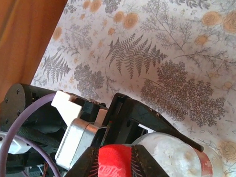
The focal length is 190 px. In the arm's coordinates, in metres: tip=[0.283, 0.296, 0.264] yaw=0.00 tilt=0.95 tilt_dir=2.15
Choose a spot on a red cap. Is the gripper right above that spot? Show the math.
Red cap: pixel (115, 171)
Where the gripper would land: (130, 152)
Error right in the image ≈ -0.007 m
Error up in the image ≈ -0.010 m
Image right, in the arm's axes = (cos(yaw), sin(yaw)) = (cos(0.00), sin(0.00)) = (1.000, 0.000)
Image up, in the arm's axes = (-sin(yaw), cos(yaw)) = (0.000, 1.000)
Move = error right * image right + error up * image up = -0.007 * (1.000, 0.000) + (-0.010) * (0.000, 1.000) = (-0.007, -0.010) m
Target = tip + move = (0.283, 0.296) + (-0.007, -0.010) = (0.276, 0.286) m
Distance to move = sqrt((-0.007)^2 + (-0.010)^2) = 0.012 m
Lined up (within 0.02 m)? 0.012 < 0.02, so yes
